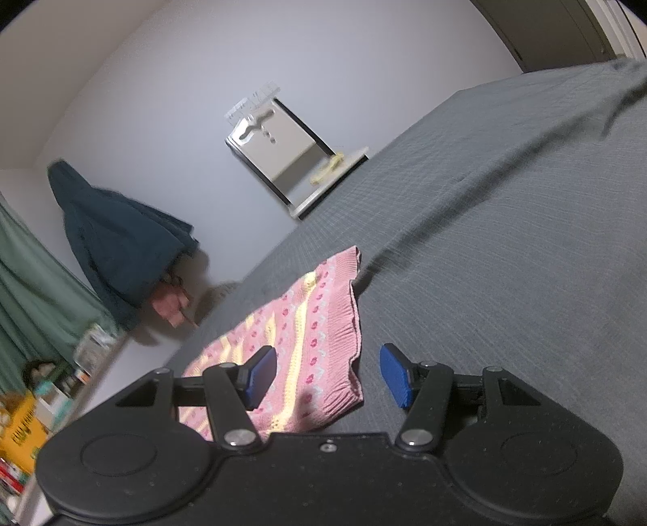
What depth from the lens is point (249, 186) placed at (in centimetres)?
151.4

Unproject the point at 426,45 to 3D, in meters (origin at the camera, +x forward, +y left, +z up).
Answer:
(1.375, -0.592, 1.443)

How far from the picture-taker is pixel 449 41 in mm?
1376

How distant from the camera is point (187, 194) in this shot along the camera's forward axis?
1470 mm

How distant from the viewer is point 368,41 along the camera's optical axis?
1345mm

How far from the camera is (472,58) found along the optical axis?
4.676 feet

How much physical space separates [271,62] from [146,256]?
121.1 centimetres

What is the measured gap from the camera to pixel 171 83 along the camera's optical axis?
49.18 inches

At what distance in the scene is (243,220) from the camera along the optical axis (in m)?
1.562

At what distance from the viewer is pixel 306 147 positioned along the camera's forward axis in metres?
1.427

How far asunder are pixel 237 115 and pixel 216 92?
0.204 m

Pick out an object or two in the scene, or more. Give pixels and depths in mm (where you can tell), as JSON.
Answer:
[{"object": "dark coat", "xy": [113, 251], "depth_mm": 1097}, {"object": "mirror-like panel", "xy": [283, 158]}, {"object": "green curtain", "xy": [37, 291]}, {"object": "cluttered shelf", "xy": [20, 425]}, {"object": "sweater", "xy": [307, 336]}, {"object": "bed", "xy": [506, 263]}]

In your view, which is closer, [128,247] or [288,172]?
[128,247]

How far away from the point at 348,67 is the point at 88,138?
5.052 feet

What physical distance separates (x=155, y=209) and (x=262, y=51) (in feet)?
3.457

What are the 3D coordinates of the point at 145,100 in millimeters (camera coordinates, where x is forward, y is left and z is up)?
(1234, 1032, 998)

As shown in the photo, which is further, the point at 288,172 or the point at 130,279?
the point at 288,172

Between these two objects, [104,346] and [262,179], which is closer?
[104,346]
